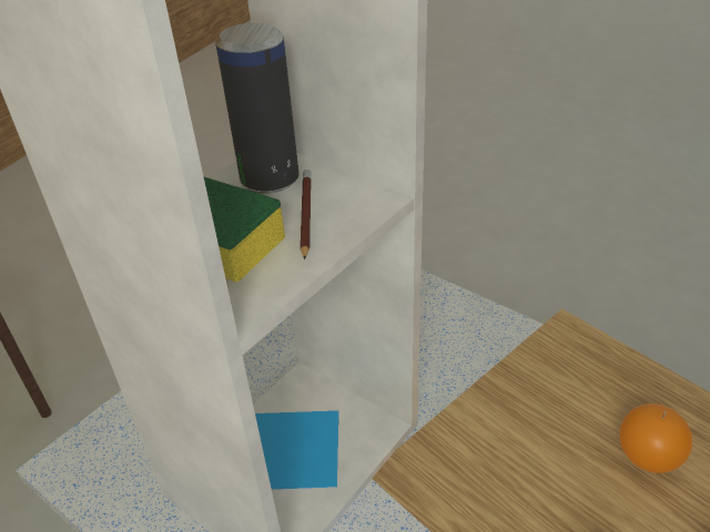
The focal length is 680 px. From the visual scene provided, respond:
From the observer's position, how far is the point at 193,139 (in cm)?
36.3

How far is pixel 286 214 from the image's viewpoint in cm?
57.6

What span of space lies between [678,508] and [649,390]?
160 mm

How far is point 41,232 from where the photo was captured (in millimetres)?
2567

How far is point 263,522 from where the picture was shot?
1.943 ft

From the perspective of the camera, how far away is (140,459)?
78.7cm

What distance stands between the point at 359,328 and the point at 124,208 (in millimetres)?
365

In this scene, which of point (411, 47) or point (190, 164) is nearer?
point (190, 164)

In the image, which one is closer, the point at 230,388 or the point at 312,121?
the point at 230,388

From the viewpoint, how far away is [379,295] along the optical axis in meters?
0.693

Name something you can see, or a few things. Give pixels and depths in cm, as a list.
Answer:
- can [259, 105]: 54.5 cm
- tile [300, 448]: 77.0 cm
- pencil [305, 213]: 56.4 cm

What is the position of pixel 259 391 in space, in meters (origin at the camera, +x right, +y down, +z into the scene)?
(-0.120, 0.157, 0.856)

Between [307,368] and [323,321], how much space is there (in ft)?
0.342

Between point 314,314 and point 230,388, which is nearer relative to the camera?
point 230,388

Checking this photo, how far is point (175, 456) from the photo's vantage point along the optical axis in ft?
2.114

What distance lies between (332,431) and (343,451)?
2.9 centimetres

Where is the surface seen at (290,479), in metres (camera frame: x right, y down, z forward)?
(-0.070, 0.231, 0.740)

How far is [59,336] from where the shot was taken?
213.5cm
